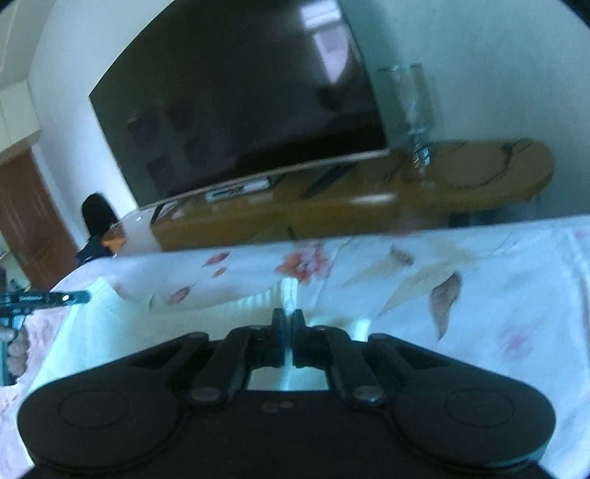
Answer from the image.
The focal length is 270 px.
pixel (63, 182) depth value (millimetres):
2222
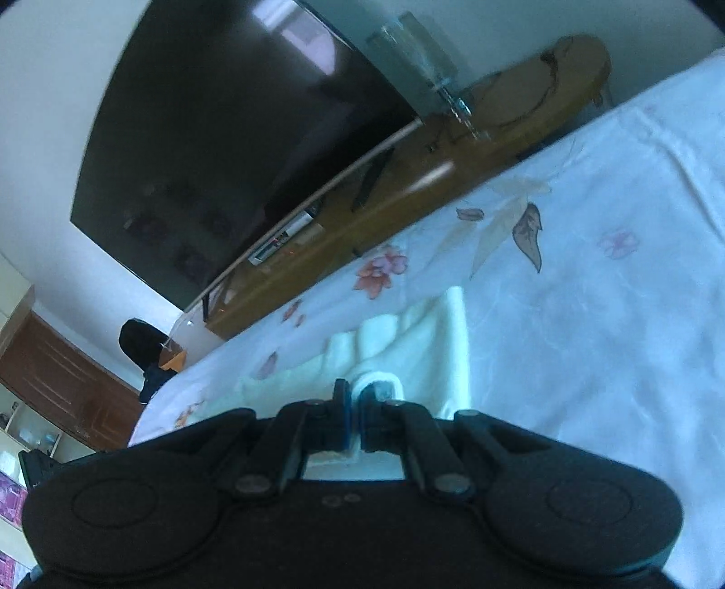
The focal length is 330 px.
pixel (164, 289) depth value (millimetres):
1241
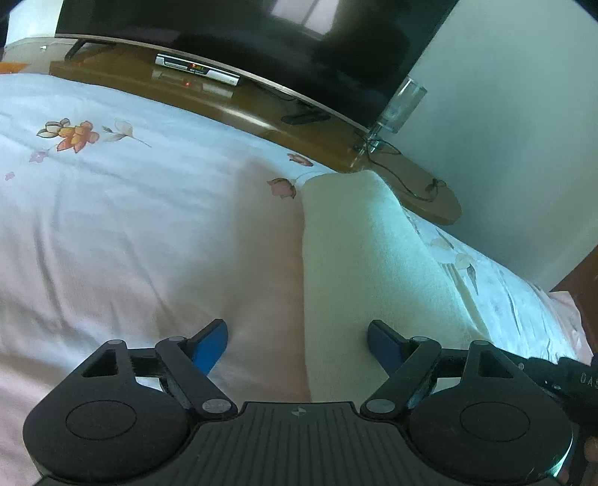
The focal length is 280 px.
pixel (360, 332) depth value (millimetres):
150
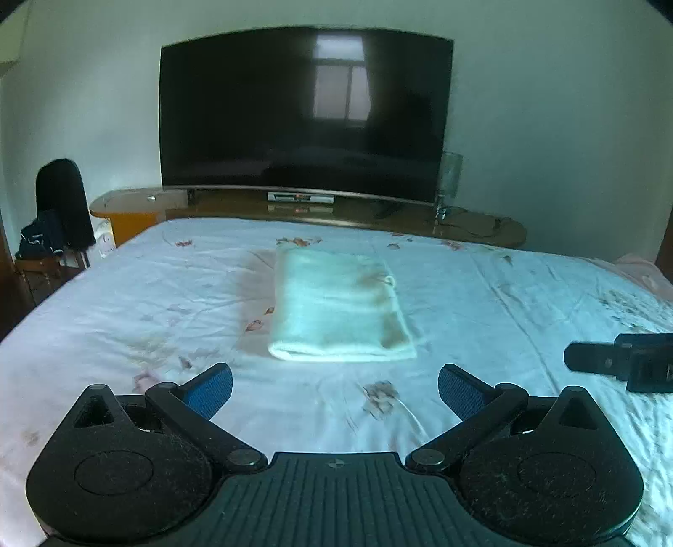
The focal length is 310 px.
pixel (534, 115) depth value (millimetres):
1125
